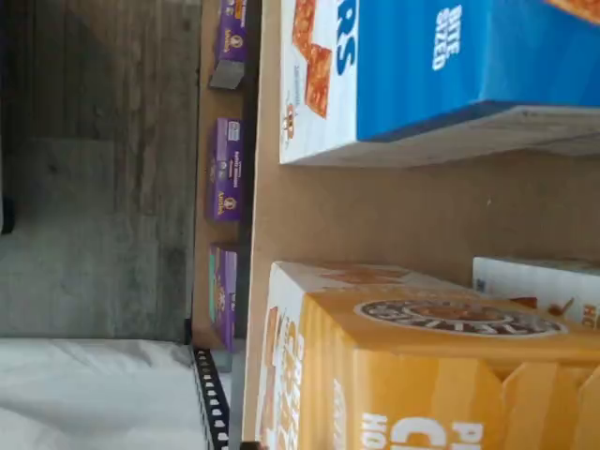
Q: From the camera's point of view, which is nearer: the spot at (76, 177) or the spot at (249, 67)? Reply in plain English.
A: I'd say the spot at (249, 67).
Q: Depth estimate for the spot at (9, 261), please. Roughly is fine. Reply in plain English.
A: Roughly 95 cm from the viewpoint.
Q: Is the spot at (252, 112) farther from the camera than the spot at (201, 64)? True or false?
A: False
Q: So how far is the spot at (201, 64) from the spot at (76, 177)? Roughly is fine. Reply in plain English.
A: Straight line: 29 cm.
Q: Is the spot at (123, 373) in excess of 200 cm from the lens? True or false?
A: False
Q: Please estimate how far the spot at (9, 261) lies from the spot at (80, 313). Roughly is fine. Reply in plain English.
A: roughly 14 cm
